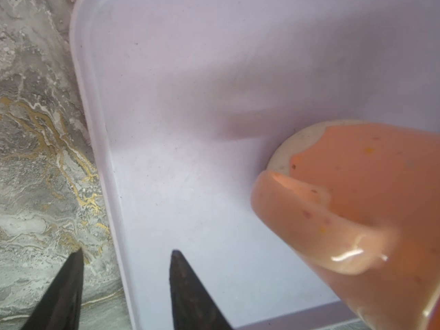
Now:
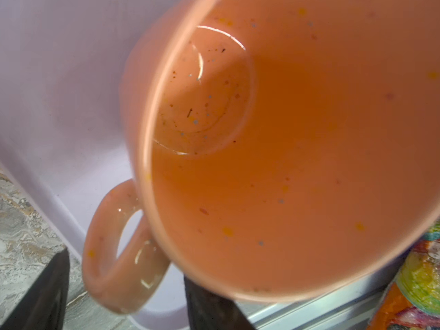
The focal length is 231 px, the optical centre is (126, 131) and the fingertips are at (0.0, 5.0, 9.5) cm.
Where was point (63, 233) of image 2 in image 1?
[116, 235]
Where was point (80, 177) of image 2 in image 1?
[148, 186]
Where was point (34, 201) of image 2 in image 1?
[107, 196]
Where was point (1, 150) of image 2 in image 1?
[98, 136]
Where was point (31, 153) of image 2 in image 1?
[117, 149]
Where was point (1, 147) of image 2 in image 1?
[98, 133]
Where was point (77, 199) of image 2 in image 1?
[136, 206]
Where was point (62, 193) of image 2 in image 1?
[125, 195]
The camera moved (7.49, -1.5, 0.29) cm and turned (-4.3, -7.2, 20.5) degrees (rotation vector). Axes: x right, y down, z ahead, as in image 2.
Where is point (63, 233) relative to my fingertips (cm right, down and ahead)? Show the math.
In image 1: (116, 235)
Lens distortion: small
Corrected for the turn = (116, 235) rotated by (4.3, 7.2, -20.5) degrees = (178, 208)
Parallax in x = 178 - 63 = 115 px
Pixels from centre = 178 - 126 = 52 px
Depth = (focal length * move right - pixels from centre * move ahead) / parallax = (231 * 7.49 - 52 * 0.29) / 115 = (1730.19 - 15.08) / 115 = 1715.11 / 115 = 14.9 cm
Right of the camera ~ -4.1 cm
Down from the camera ~ 6.2 cm
Offset = (right, down, depth) - fingertips = (-4.1, 6.2, 14.9) - (0.0, 5.0, 9.5) = (-4.1, 1.2, 5.4) cm
Between the fingers? no
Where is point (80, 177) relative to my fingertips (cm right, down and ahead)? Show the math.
In image 1: (148, 186)
Lens distortion: small
Corrected for the turn = (148, 186) rotated by (4.3, 7.2, -20.5) degrees = (192, 153)
Parallax in x = 192 - 80 = 112 px
Pixels from centre = 192 - 126 = 66 px
Depth = (focal length * move right - pixels from centre * move ahead) / parallax = (231 * 7.49 - 66 * 0.29) / 112 = (1730.19 - 19.14) / 112 = 1711.05 / 112 = 15.3 cm
Right of the camera ~ -3.1 cm
Down from the camera ~ 2.8 cm
Offset = (right, down, depth) - fingertips = (-3.1, 2.8, 15.3) - (0.0, 5.0, 9.5) = (-3.1, -2.2, 5.8) cm
Between the fingers? no
